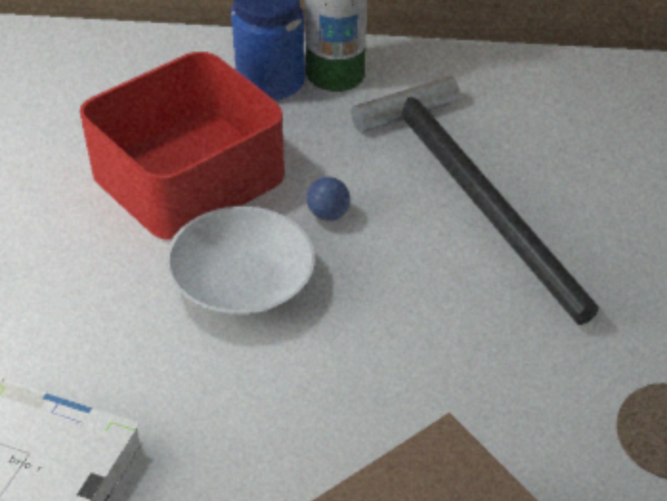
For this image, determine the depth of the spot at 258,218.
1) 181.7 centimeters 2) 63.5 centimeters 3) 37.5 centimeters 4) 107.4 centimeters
4

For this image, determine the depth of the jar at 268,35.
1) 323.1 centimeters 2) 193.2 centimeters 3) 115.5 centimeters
3

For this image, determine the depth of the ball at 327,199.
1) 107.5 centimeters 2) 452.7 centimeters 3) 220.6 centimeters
1

